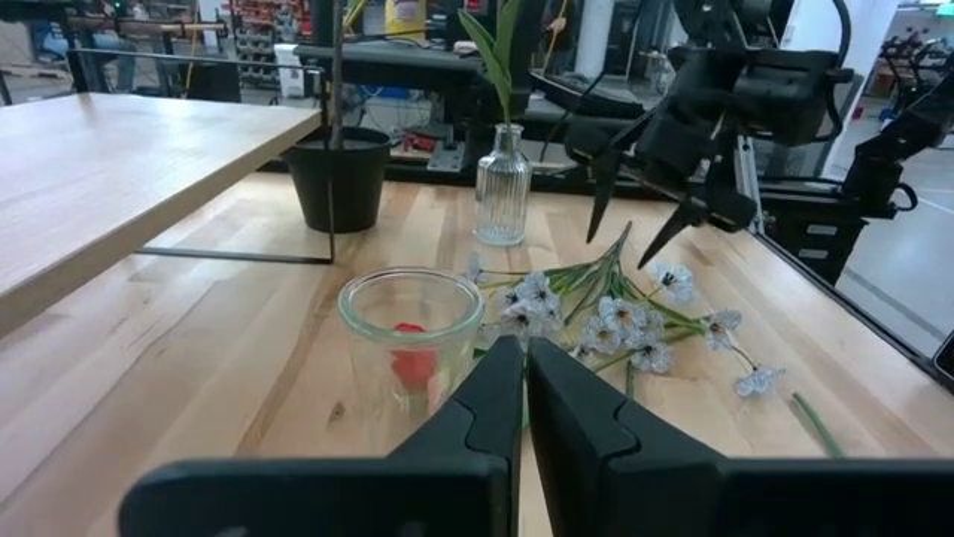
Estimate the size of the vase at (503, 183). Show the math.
Physical size ≈ 13.0 cm
Opposite edges: (498, 245), (508, 123)
Size in pixels = √((508 − 498)² + (245 − 123)²) = 122 px
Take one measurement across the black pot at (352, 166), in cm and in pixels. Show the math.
Physical size ≈ 9.1 cm
Opposite edges: (294, 179), (382, 179)
Size in pixels = 382 − 294 = 88 px
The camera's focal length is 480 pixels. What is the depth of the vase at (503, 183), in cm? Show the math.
Depth = focal length × physical size / size in pixels = 480 × 13.0 / 122 = 51.1 cm
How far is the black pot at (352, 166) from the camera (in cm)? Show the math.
Depth = focal length × physical size / size in pixels = 480 × 9.1 / 88 = 49.6 cm
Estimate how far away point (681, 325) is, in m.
0.415
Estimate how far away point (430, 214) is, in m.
0.595
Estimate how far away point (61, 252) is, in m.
0.157
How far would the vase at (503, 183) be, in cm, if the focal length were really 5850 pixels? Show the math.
Depth = focal length × physical size / size in pixels = 5850 × 13.0 / 122 = 623.4 cm
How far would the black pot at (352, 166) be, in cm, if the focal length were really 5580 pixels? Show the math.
Depth = focal length × physical size / size in pixels = 5580 × 9.1 / 88 = 577.0 cm
